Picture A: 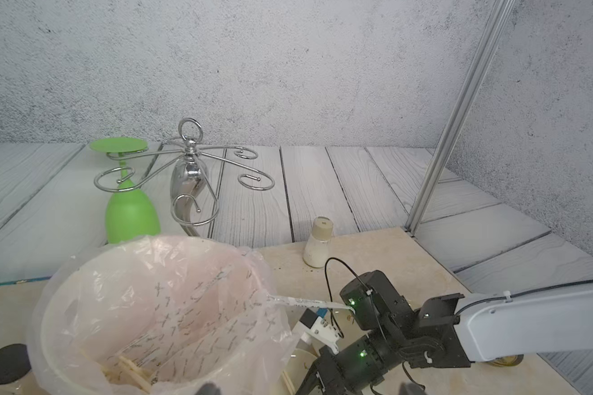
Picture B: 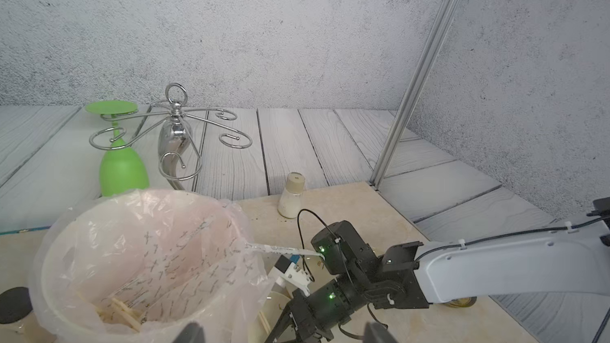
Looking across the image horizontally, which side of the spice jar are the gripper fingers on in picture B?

right

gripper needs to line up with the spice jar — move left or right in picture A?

left

